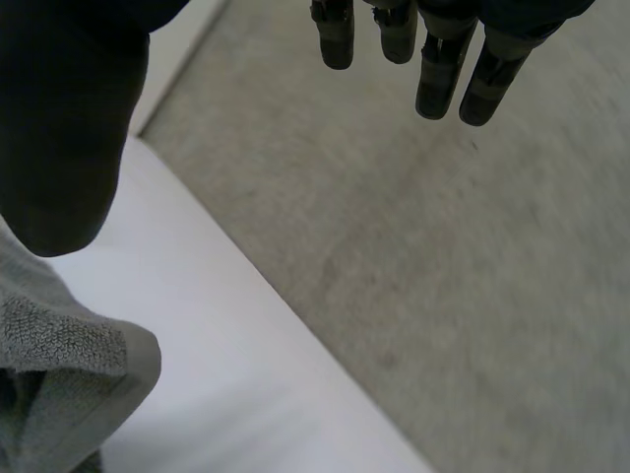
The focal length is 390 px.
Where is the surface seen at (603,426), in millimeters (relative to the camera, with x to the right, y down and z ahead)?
(392, 258, 515)

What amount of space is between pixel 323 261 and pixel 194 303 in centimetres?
25.5

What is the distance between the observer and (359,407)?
614 mm

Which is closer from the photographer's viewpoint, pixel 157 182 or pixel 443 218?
pixel 443 218

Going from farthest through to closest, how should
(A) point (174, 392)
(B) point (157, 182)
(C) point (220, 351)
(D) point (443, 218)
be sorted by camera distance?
(B) point (157, 182)
(D) point (443, 218)
(C) point (220, 351)
(A) point (174, 392)

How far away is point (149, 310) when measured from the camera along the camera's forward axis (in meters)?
0.478

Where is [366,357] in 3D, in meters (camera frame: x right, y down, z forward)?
(0.095, 0.213, 0.667)

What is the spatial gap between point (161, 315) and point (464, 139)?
1.712 feet

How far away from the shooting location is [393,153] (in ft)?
2.210

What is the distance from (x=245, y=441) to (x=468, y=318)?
1.232 ft

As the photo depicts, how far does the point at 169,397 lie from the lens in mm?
401

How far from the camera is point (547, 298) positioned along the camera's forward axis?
0.555 metres

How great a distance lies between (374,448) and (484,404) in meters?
0.180

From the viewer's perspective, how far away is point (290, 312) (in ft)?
2.364

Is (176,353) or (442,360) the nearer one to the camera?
(176,353)

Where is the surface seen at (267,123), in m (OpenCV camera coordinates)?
(-0.091, -0.225, 0.797)

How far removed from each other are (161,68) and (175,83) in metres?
0.056

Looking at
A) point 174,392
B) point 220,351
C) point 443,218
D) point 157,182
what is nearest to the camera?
point 174,392

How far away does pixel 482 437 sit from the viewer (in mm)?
578

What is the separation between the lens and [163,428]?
36.9 centimetres

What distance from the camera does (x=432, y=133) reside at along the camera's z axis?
0.647m

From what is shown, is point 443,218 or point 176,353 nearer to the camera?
point 176,353
